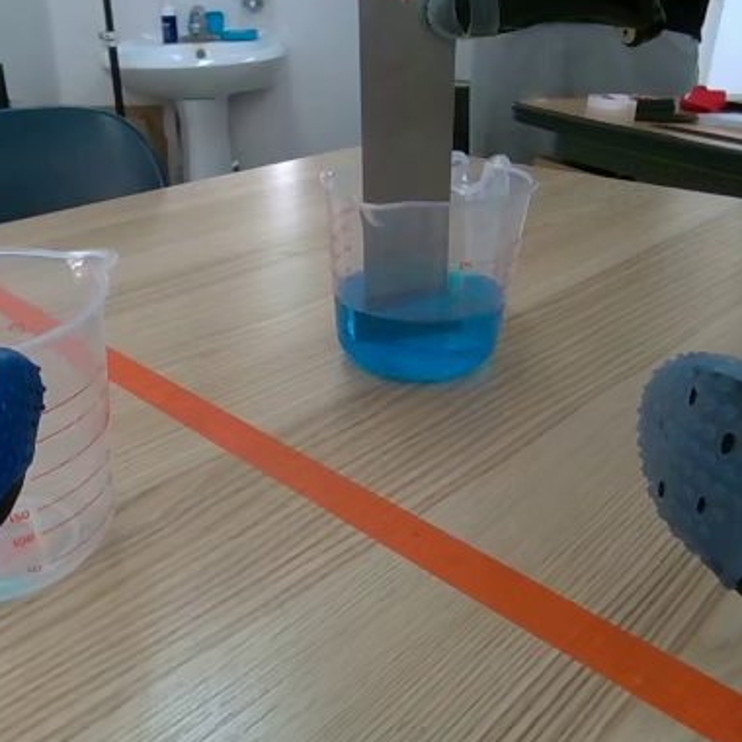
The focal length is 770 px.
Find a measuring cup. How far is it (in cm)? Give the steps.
Position in the image: (420, 270)
Edges: (334, 279), (513, 262)
Size in pixels = √((513 - 334)² + (279 - 262)²) = 180 px
Physical size ≈ 7.8 cm
Depth = focal length · physical size / size in pixels = 770 · 7.8 / 180 = 33.4 cm
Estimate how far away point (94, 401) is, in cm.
22.1
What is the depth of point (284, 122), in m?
2.568
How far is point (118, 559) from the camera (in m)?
0.250
